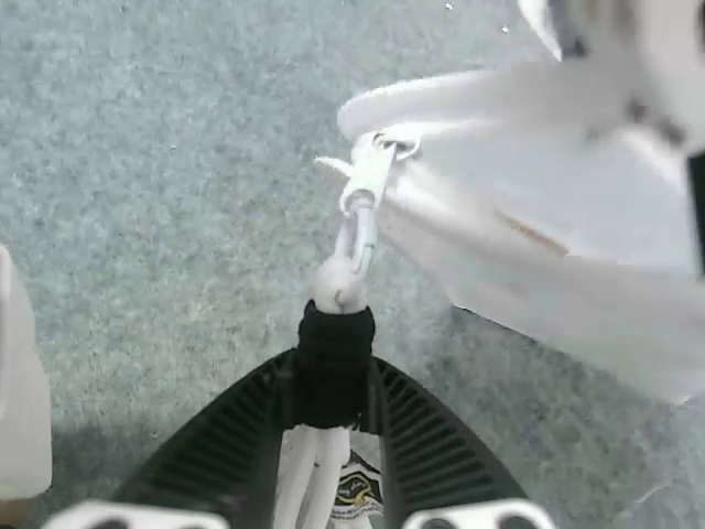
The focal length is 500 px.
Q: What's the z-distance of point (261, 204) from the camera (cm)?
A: 28.4 centimetres
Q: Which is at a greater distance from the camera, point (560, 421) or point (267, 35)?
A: point (267, 35)
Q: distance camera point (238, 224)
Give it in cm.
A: 26.9 centimetres
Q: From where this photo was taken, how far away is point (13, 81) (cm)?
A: 28.6 centimetres
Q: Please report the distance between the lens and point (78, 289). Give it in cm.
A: 22.5 centimetres
